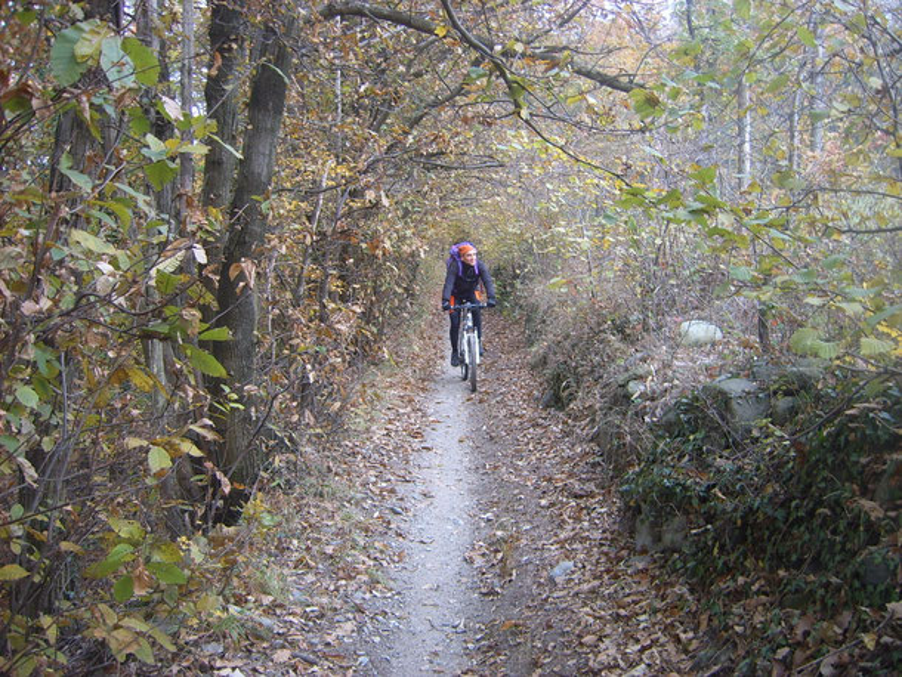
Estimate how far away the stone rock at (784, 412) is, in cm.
491.0
